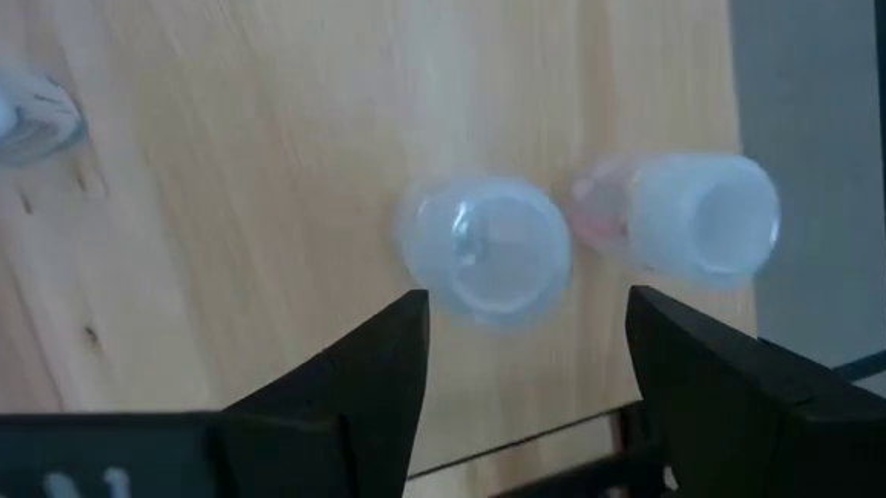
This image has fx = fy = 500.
Input: Compute the lateral displacement of the white cap seen at (0,112) from the center of the fingertips. Give it in m.
Output: 0.203 to the left
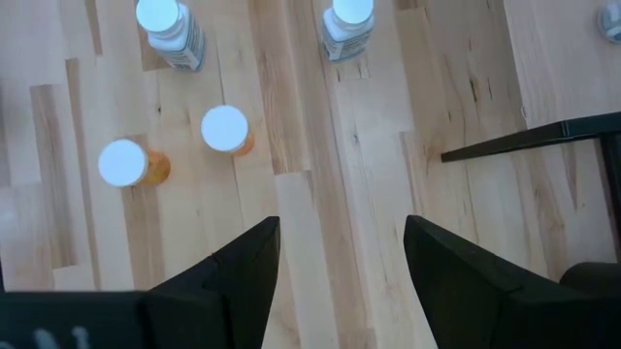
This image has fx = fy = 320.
Input: Compute the lateral displacement of the cap seen at (123,159) from the center of the fingertips. Give it in m.
Output: 0.193 to the left
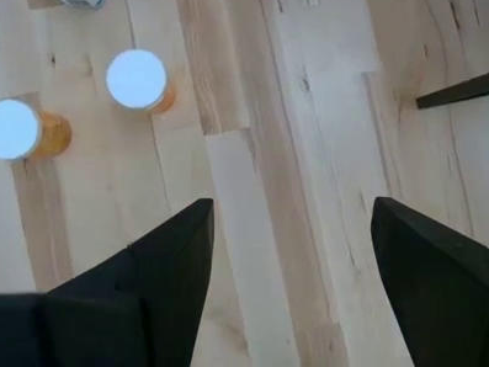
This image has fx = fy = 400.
Input: Compute the lateral displacement of the white-capped orange bottle seen at (24,133) from the center of the fingertips. Give it in m.
Output: 0.186 to the left
